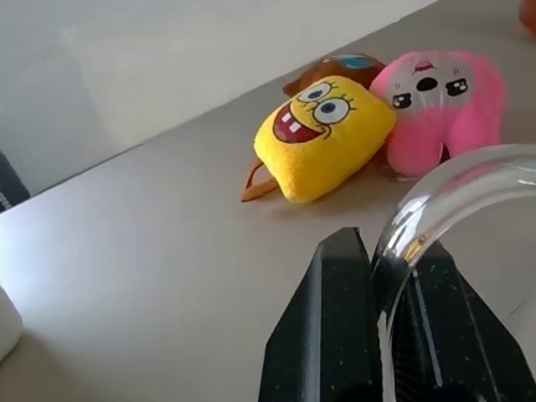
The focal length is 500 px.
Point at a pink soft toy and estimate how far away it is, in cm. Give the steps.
Position in the image: (446, 94)
Edges: (397, 118), (506, 92)
Size in the image = √((506 - 397)² + (118 - 92)²) = 112 px
Physical size ≈ 7.5 cm
Depth = focal length · physical size / size in the image = 500 · 7.5 / 112 = 33.5 cm
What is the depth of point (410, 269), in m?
0.077
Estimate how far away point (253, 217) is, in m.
0.338
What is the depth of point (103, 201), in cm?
41.7
